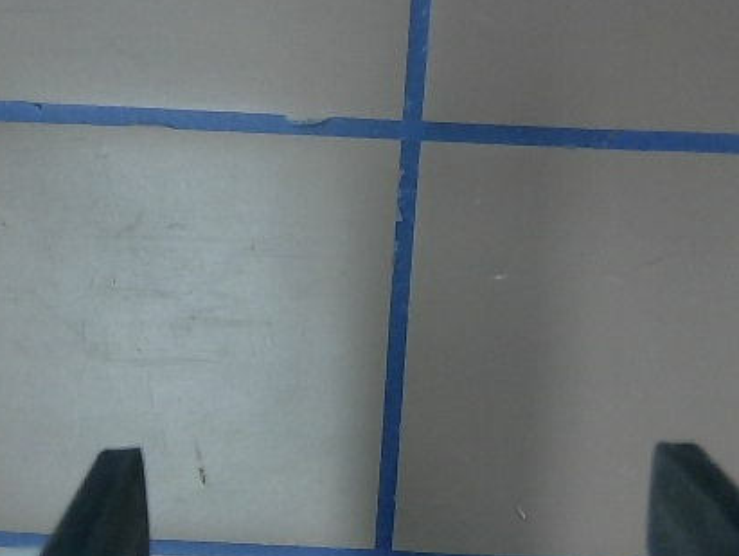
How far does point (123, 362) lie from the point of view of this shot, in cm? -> Looks like 44.7 cm.
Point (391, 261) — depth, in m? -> About 0.438 m.
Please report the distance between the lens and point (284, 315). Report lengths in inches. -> It's 17.4 in away.
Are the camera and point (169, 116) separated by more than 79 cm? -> no
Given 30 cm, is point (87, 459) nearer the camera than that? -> no
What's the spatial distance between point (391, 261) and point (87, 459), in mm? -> My estimate is 199 mm.
